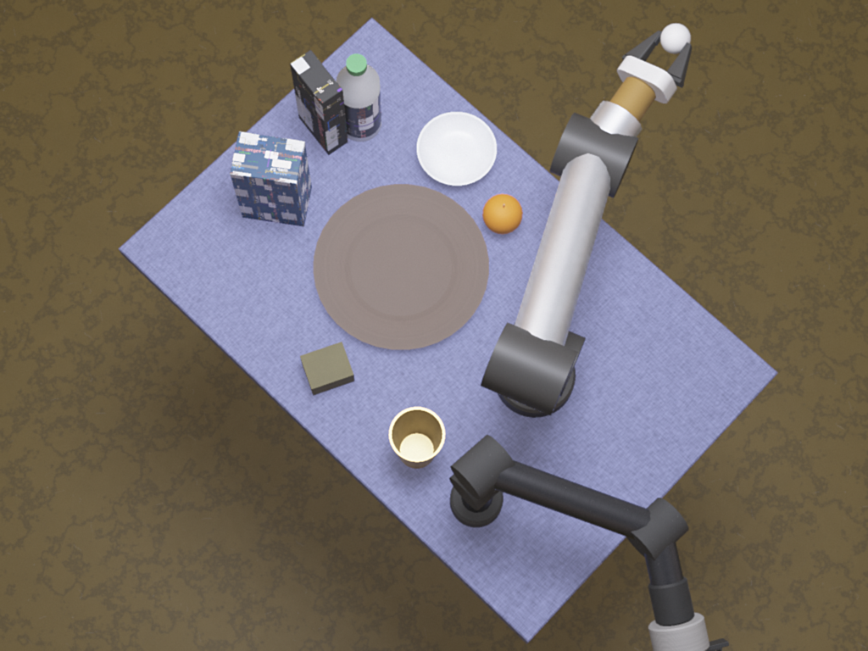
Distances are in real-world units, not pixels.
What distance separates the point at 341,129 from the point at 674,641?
911mm

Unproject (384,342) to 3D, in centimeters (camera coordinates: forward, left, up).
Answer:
(228.5, 7.4, -2.6)

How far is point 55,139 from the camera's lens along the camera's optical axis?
336.4 cm

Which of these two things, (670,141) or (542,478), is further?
(670,141)

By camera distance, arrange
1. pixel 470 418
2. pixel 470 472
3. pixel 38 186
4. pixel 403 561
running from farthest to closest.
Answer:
pixel 38 186 > pixel 403 561 > pixel 470 418 > pixel 470 472

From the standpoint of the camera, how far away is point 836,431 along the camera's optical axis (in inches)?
125.56

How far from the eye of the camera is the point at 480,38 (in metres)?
3.452

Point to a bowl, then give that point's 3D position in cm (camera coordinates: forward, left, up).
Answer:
(456,148), at (239.3, -3.5, 27.7)

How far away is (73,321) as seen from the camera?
10.624 ft

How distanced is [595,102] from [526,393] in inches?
62.88

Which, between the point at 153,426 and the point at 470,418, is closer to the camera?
the point at 470,418

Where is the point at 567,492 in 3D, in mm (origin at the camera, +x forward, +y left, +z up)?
(1995, -174, -219)

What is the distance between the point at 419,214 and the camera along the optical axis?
2354mm

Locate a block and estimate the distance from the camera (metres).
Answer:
[327,368], 2.248 metres

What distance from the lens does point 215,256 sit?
7.669 feet

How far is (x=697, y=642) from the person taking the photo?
2.007 meters

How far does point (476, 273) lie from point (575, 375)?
0.708 feet

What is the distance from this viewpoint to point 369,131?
2369mm

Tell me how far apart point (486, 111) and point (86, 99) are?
0.890m
